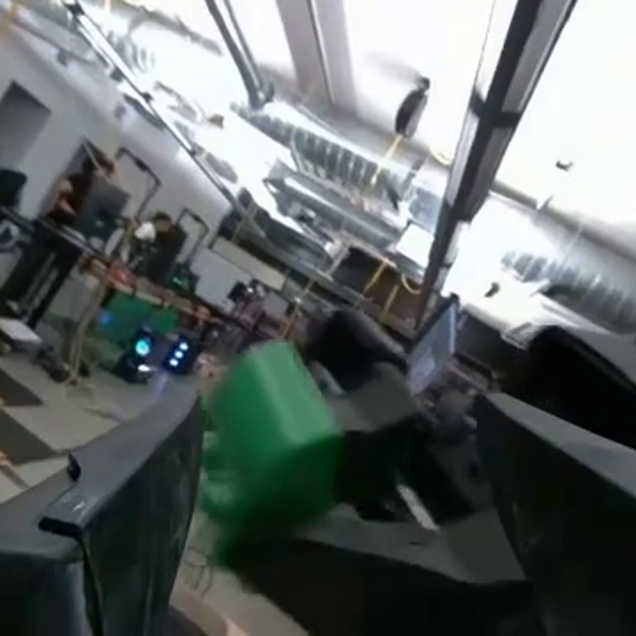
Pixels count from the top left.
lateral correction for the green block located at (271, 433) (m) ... 0.013 left
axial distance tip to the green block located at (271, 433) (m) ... 0.005
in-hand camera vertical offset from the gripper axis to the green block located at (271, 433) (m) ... 0.005 down
